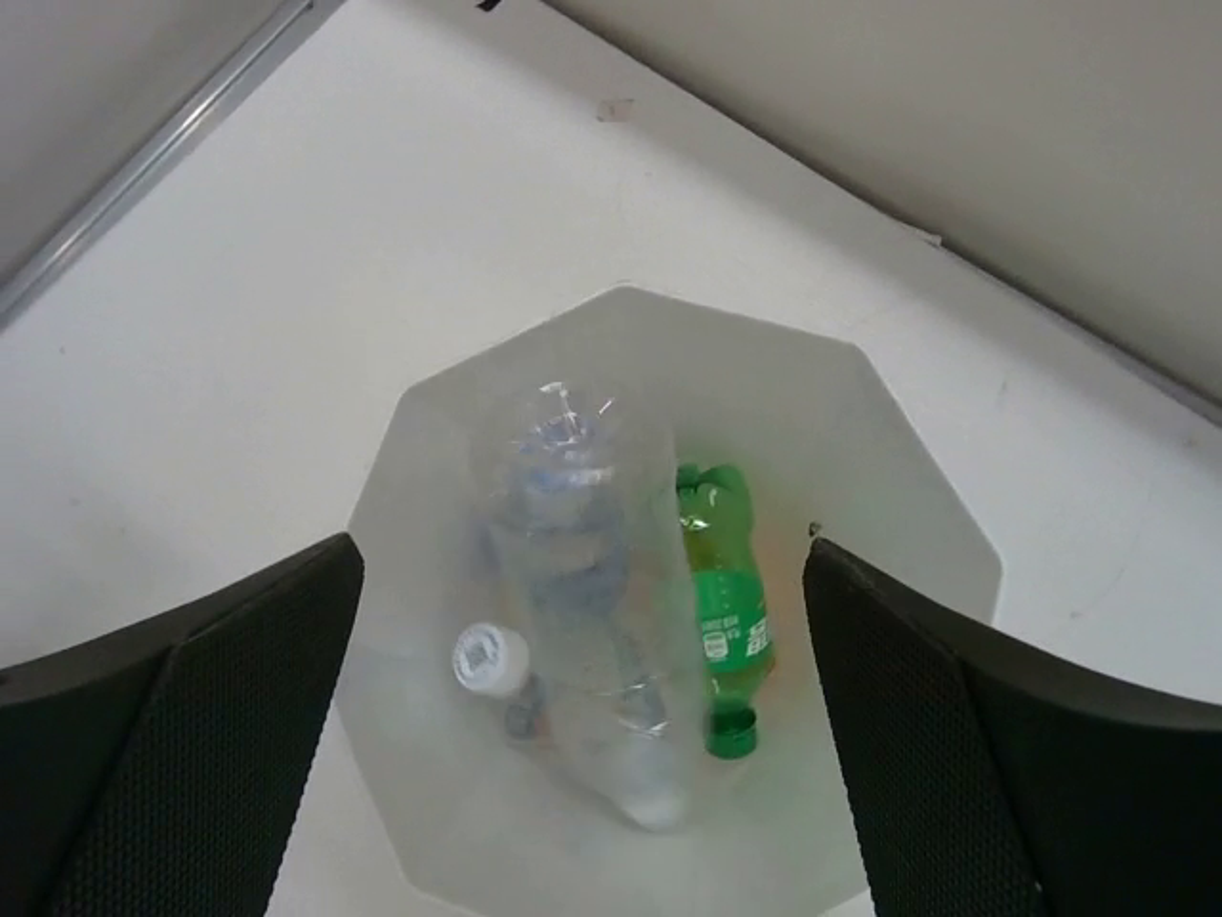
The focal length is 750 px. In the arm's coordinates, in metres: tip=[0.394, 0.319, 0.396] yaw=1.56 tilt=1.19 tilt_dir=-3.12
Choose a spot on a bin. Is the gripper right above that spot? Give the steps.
Bin: at (902, 512)
Where the gripper would land: (632, 638)
Error right in the picture ≈ 0.100 m
Error up in the picture ≈ 0.036 m
Picture right, in the arm's axes = (cos(yaw), sin(yaw)) = (cos(1.56), sin(1.56)) = (0.011, 1.000)
Picture up, in the arm's axes = (-sin(yaw), cos(yaw)) = (-1.000, 0.011)
Move = error right × picture right + error up × picture up = 0.100 × (0.011, 1.000) + 0.036 × (-1.000, 0.011) = (-0.035, 0.100) m
New position = tip + move = (0.394, 0.319) + (-0.035, 0.100) = (0.359, 0.419) m
Distance to move = √((-0.035)² + 0.100²) = 0.106 m
Lined up (within 0.02 m)? 0.106 ≥ 0.02, so no
